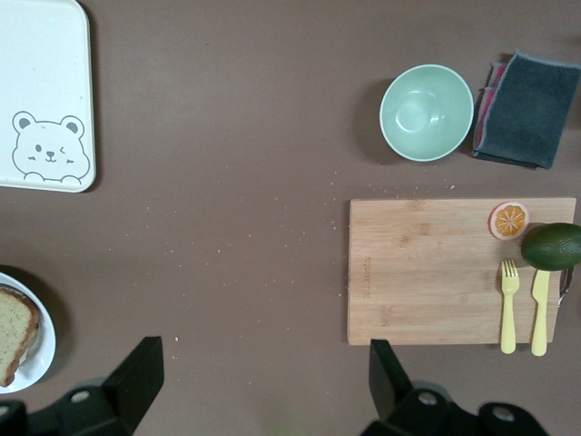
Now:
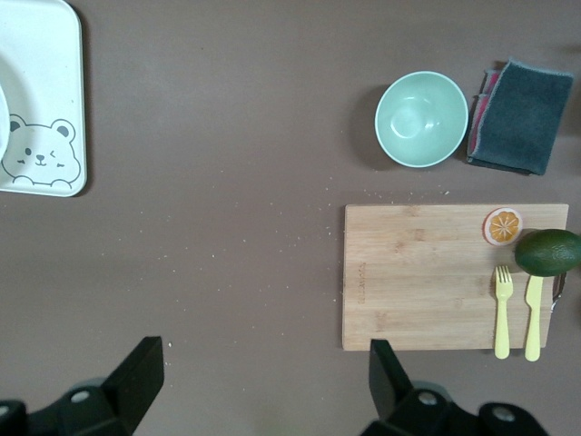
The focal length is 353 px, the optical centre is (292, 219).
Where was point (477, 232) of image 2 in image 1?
[482, 227]
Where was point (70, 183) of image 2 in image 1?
[79, 179]
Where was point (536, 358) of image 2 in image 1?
[543, 353]
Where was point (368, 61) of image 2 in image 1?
[372, 55]
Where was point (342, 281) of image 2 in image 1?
[347, 275]
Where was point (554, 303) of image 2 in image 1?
[561, 298]
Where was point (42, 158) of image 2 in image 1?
[52, 154]
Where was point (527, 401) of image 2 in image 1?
[534, 396]
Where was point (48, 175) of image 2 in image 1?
[58, 171]
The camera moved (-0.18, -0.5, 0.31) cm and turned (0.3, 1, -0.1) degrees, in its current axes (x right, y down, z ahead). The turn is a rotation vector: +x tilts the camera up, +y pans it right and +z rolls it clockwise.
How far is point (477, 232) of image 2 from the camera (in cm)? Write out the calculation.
Same point in image 1: (482, 227)
Lens distortion: small
Without the rotation = (482, 227) rotated by (-0.3, -1, 0.1) degrees = (474, 229)
Shift in x = 474 - 477 = -3 px, too small to triangulate
Depth ~ 51.9 cm
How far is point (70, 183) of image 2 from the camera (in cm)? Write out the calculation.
Same point in image 1: (79, 179)
Lens distortion: small
Without the rotation = (79, 179) rotated by (-0.3, -1, 0.1) degrees = (71, 180)
Shift in y = 180 - 183 = -3 px, too small to triangulate
Depth ~ 51.7 cm
